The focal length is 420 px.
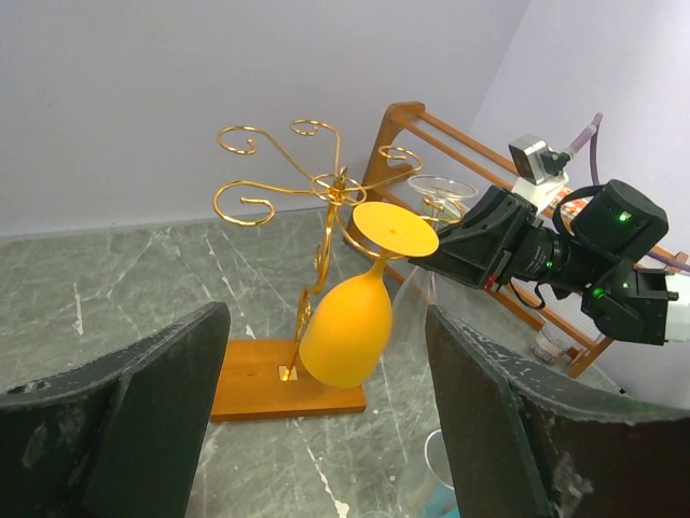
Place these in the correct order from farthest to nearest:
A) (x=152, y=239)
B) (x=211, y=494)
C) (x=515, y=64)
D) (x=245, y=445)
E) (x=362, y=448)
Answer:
(x=515, y=64)
(x=152, y=239)
(x=362, y=448)
(x=245, y=445)
(x=211, y=494)

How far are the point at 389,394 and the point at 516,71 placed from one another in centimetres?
75.6

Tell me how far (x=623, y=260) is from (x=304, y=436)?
42.7 cm

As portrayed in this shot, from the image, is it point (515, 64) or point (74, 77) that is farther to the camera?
point (515, 64)

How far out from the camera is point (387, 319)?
1.292ft

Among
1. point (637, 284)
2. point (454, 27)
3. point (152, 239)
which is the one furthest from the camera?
point (454, 27)

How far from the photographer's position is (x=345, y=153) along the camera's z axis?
3.039 ft

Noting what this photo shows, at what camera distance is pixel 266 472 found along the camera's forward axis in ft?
1.656

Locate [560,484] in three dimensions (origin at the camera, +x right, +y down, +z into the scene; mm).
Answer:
(34, 35, 66)

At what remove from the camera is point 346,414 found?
0.594m

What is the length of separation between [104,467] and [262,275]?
0.694m

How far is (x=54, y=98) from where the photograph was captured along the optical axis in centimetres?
59.7

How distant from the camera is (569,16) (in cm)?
82.2

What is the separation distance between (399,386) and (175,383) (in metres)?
0.585

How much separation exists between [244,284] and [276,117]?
1.039 feet

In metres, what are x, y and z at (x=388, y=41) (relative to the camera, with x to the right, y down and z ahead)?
(0.084, -0.415, 0.790)

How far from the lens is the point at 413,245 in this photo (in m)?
0.340

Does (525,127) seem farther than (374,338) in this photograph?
Yes

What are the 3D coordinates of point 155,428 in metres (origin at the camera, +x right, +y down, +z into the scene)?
(-0.044, 0.039, 0.098)

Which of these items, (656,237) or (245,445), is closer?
(656,237)

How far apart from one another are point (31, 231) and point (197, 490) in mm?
527

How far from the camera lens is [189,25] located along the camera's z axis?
0.615 meters

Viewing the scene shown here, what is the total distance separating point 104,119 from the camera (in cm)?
64.6
